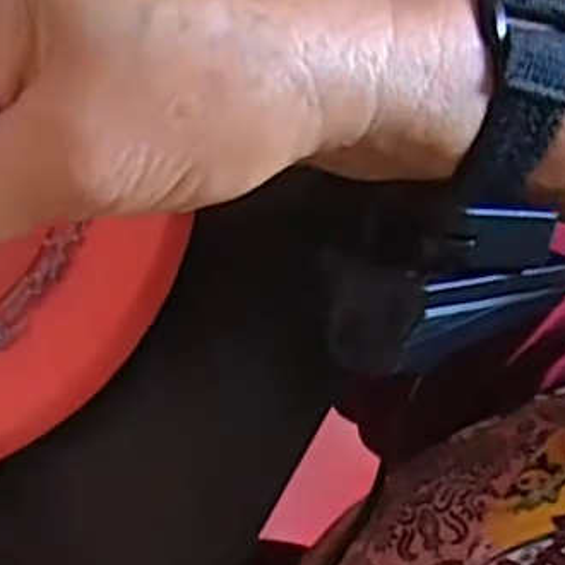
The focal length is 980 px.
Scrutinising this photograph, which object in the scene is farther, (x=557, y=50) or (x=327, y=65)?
(x=557, y=50)

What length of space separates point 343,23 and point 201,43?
0.103ft

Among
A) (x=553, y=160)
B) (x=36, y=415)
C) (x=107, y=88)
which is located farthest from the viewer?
(x=36, y=415)

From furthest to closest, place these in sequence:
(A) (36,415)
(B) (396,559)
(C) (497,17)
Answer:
(B) (396,559) > (A) (36,415) > (C) (497,17)

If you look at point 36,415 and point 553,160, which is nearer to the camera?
point 553,160

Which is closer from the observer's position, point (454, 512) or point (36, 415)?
point (36, 415)

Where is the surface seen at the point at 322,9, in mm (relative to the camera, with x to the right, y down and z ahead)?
(8, -55, 198)

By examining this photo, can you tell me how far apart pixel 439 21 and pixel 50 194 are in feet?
0.296

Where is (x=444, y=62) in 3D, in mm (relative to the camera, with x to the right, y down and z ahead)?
(34, -47, 211)

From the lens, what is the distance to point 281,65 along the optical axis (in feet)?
0.630

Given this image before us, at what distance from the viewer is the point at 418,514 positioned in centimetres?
31.8

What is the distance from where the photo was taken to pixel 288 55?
0.192 meters

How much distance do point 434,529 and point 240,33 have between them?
182 mm

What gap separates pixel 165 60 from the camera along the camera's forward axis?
18.3 centimetres

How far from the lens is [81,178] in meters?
0.185

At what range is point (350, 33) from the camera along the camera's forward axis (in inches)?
7.83

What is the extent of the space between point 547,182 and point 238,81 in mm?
92

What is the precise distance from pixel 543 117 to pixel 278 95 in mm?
67

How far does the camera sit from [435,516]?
31.2 cm

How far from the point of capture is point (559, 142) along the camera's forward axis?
23.3 cm

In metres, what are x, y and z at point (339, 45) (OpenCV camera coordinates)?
(0.011, -0.048, 0.198)

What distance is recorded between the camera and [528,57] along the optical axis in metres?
0.217

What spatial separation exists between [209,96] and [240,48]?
0.43 inches
